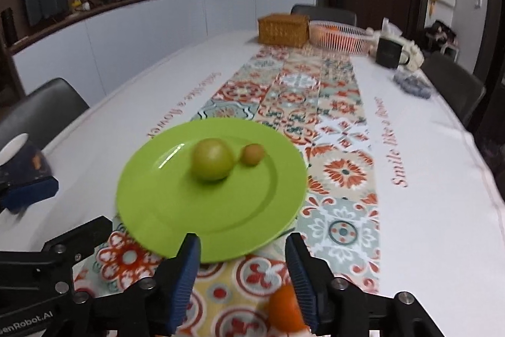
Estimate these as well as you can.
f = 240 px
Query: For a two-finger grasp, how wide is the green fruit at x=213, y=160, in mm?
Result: About 47mm
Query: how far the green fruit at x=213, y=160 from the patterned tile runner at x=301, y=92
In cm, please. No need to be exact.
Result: About 29cm
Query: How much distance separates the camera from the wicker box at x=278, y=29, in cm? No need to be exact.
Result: About 66cm
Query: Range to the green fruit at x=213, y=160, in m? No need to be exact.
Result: About 0.24m
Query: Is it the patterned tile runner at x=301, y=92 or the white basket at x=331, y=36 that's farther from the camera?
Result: The white basket
